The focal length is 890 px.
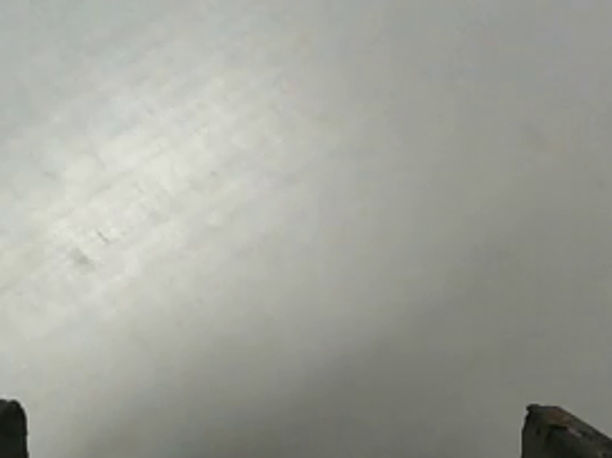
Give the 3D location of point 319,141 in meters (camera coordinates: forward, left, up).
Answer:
(0.244, -0.004, 0.023)

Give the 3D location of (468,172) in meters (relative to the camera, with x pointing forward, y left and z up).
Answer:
(0.246, -0.044, 0.015)

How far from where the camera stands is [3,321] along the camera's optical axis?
23.5cm

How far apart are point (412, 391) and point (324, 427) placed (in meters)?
0.026

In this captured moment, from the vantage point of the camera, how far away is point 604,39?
25.1 centimetres

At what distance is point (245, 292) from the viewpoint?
24.0cm

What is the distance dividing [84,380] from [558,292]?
0.132m

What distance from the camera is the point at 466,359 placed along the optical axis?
0.242m

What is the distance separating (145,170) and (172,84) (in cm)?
2.4

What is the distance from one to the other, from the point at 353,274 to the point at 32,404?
9.3 cm

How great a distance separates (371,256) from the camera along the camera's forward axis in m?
0.243

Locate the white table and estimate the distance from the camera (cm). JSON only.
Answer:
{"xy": [500, 113], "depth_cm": 24.8}

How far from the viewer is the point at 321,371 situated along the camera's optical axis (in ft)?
0.786

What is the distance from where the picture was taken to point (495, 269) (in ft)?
0.803

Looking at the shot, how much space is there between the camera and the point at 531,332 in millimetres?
244
